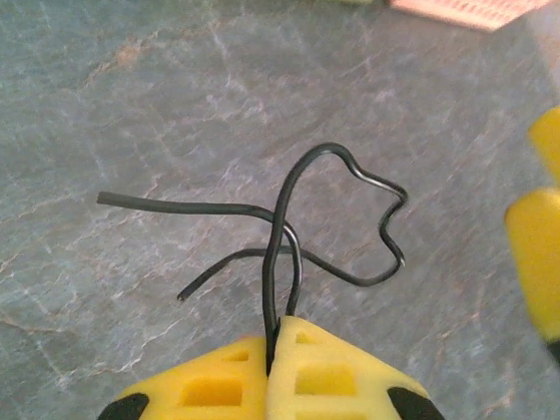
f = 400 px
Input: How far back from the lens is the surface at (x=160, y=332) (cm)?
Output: About 18.6 centimeters.
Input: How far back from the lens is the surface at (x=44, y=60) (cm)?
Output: About 18.7 centimeters.
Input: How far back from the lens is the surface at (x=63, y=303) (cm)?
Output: About 16.7 centimeters.
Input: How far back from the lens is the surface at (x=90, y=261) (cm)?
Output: About 17.7 centimeters.
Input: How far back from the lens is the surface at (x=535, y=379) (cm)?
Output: About 33.6 centimeters.
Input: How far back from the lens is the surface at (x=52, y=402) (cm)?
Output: About 15.7 centimeters.
